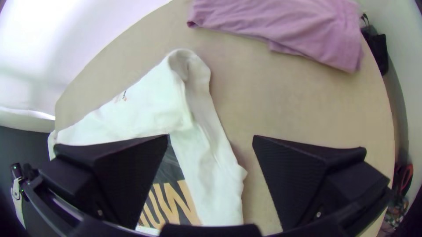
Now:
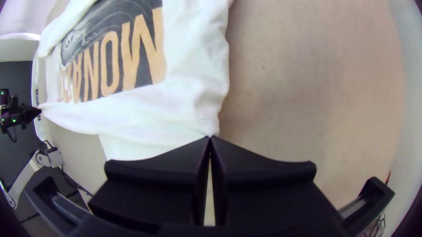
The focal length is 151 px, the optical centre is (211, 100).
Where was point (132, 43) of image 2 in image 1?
[169, 199]
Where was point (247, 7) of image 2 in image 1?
[253, 180]
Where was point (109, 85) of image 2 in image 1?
[158, 223]
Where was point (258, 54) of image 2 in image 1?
[263, 209]
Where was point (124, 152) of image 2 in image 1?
out of view
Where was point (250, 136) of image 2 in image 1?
out of view
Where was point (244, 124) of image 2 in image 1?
out of view
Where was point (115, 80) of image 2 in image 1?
[161, 221]
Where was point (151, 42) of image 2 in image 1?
[186, 203]
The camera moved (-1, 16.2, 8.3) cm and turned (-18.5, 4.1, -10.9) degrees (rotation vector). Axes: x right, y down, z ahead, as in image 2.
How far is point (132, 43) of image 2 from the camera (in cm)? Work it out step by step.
Match in image 1: (169, 199)
Lens distortion: too large to triangulate
Depth ≈ 17.6 cm
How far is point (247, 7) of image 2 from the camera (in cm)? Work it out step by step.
Match in image 1: (253, 180)
Lens distortion: too large to triangulate
Depth ≈ 14.1 cm
